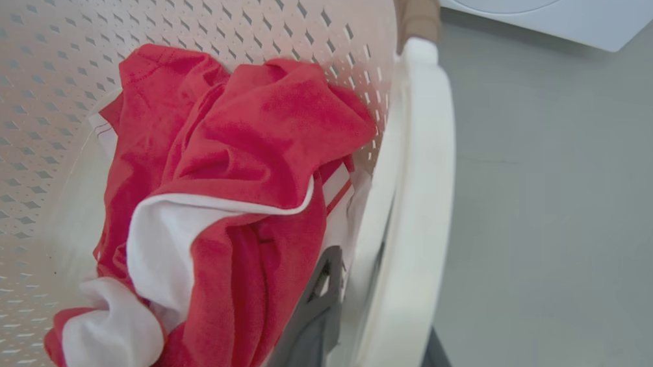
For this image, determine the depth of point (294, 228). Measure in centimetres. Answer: 13.9 centimetres
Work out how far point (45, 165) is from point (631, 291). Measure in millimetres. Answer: 406 millimetres
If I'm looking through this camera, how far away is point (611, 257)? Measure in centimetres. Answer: 18.3 centimetres
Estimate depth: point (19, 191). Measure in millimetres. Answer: 233 millimetres
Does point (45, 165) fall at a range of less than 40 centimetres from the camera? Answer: Yes
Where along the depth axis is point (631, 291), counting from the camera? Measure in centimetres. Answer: 17.6 centimetres
